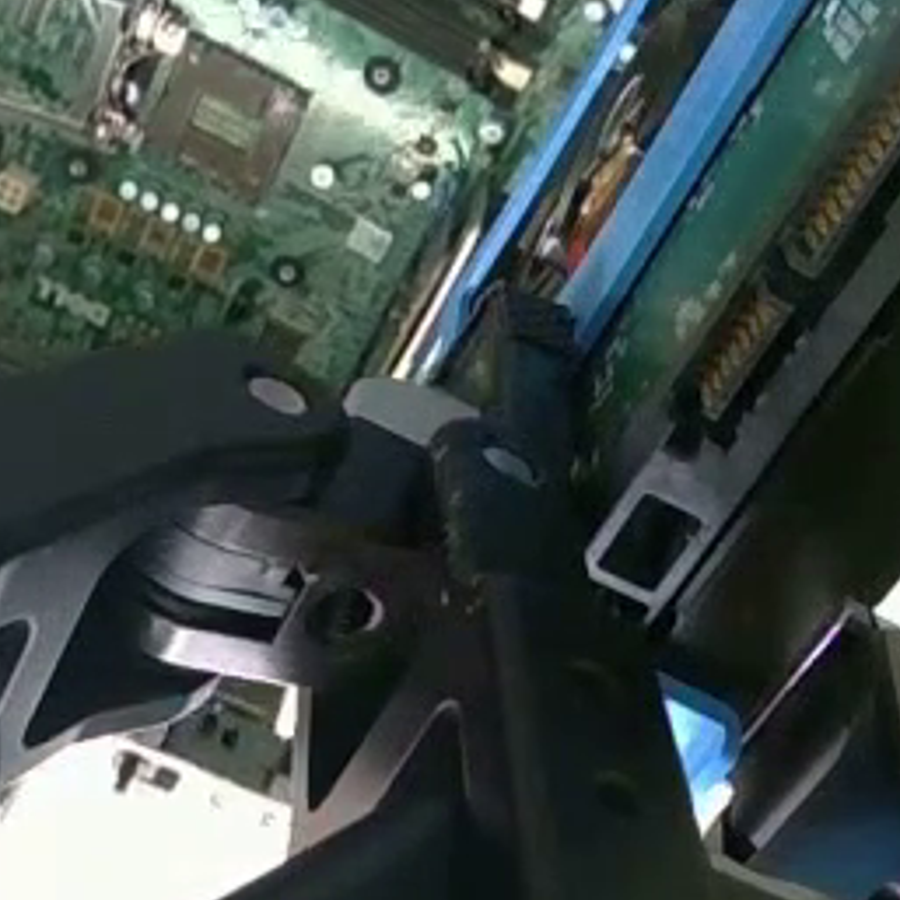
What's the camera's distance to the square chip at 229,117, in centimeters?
44.2 cm.
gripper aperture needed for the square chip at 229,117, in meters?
0.041 m.
